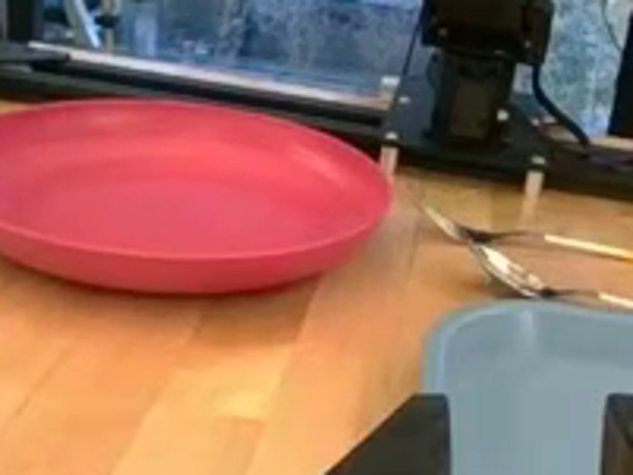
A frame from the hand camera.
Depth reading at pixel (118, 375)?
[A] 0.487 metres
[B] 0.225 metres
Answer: [A] 0.487 metres
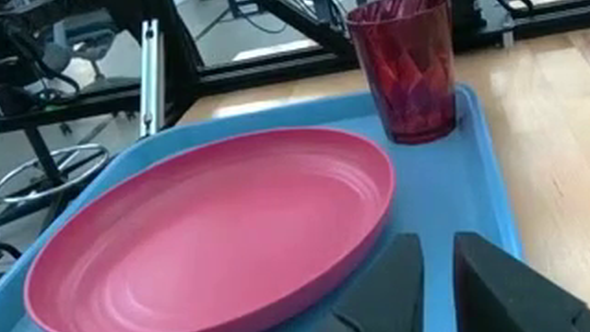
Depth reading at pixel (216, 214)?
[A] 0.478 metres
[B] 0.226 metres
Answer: [A] 0.478 metres
